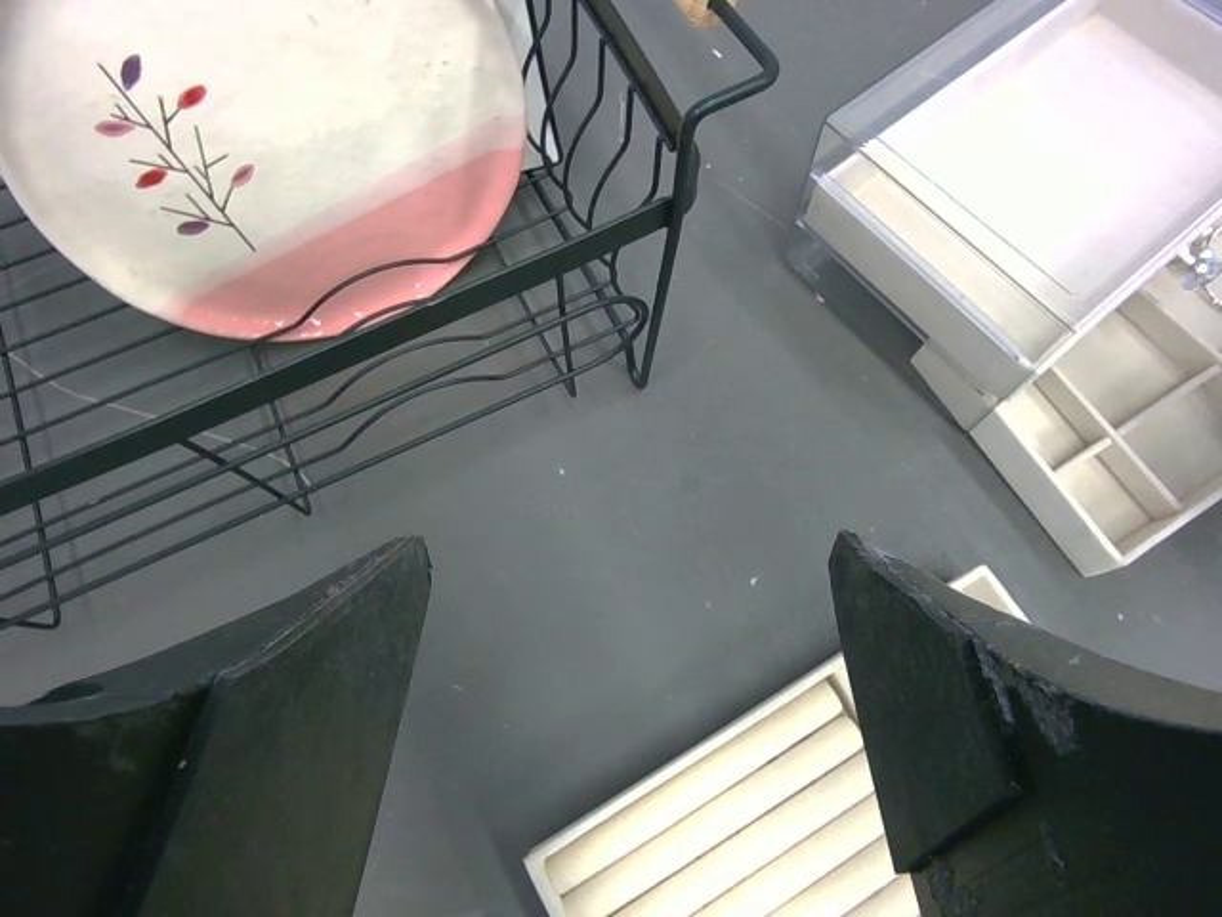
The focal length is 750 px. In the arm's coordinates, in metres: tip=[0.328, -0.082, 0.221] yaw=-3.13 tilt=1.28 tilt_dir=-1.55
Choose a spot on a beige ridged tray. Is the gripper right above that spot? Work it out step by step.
Beige ridged tray: pixel (764, 824)
Where the gripper would land: (645, 683)
Error right in the picture: about 0.048 m
Error up in the picture: about -0.057 m
Picture right, in the arm's axes = (cos(yaw), sin(yaw)) = (cos(-3.13), sin(-3.13)) = (-1.000, -0.012)
Picture up, in the arm's axes = (-sin(yaw), cos(yaw)) = (0.012, -1.000)
Move = error right * picture right + error up * picture up = 0.048 * (-1.000, -0.012) + (-0.057) * (0.012, -1.000) = (-0.049, 0.056) m
New position = tip + move = (0.328, -0.082) + (-0.049, 0.056) = (0.279, -0.026) m
Distance to move = sqrt((-0.049)^2 + 0.056^2) = 0.074 m
Lined up (within 0.02 m)? 0.074 >= 0.02, so no
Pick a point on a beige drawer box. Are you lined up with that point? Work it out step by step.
Beige drawer box: pixel (1041, 172)
Where the gripper would land: (645, 683)
Error right in the picture: about 0.199 m
Error up in the picture: about 0.235 m
Picture right, in the arm's axes = (cos(yaw), sin(yaw)) = (cos(-3.13), sin(-3.13)) = (-1.000, -0.012)
Picture up, in the arm's axes = (-sin(yaw), cos(yaw)) = (0.012, -1.000)
Move = error right * picture right + error up * picture up = 0.199 * (-1.000, -0.012) + 0.235 * (0.012, -1.000) = (-0.196, -0.237) m
New position = tip + move = (0.328, -0.082) + (-0.196, -0.237) = (0.132, -0.319) m
Distance to move = sqrt((-0.196)^2 + (-0.237)^2) = 0.308 m
Lined up (within 0.02 m)? 0.308 >= 0.02, so no
